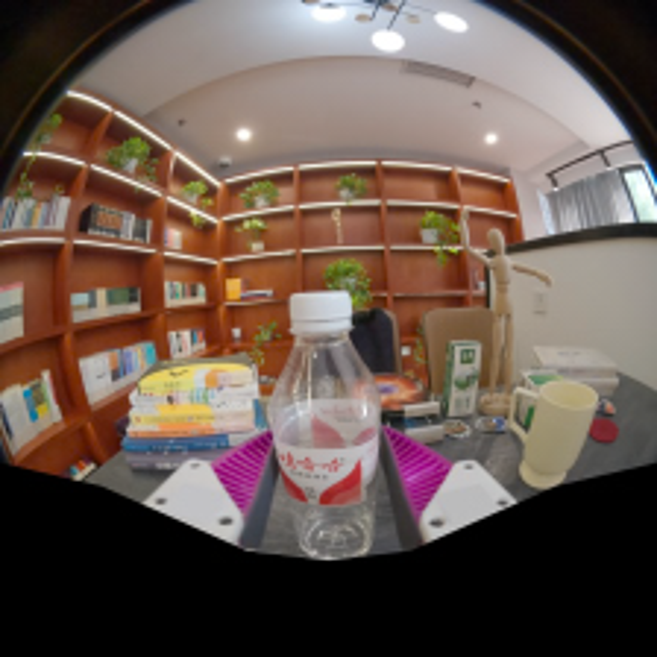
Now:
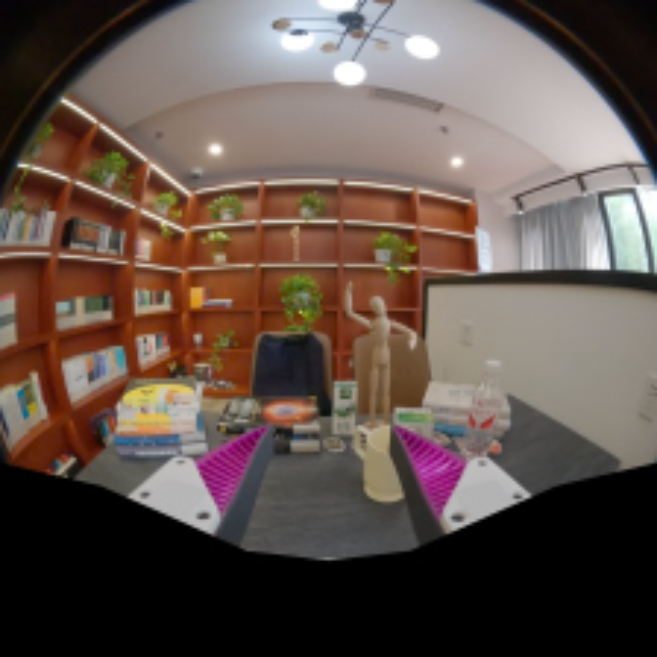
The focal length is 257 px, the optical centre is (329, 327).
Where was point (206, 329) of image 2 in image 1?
[245, 323]
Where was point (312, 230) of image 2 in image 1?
[353, 212]
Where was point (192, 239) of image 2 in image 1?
[225, 228]
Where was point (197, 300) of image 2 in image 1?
[235, 292]
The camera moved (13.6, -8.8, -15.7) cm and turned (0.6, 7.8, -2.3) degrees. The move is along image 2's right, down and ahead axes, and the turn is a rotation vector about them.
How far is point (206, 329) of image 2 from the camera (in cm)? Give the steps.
Match in image 1: (245, 323)
Lens distortion: too large to triangulate
Estimated depth: about 264.8 cm
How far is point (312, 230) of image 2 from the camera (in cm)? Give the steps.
Match in image 1: (353, 212)
Lens distortion: too large to triangulate
Estimated depth: about 251.2 cm
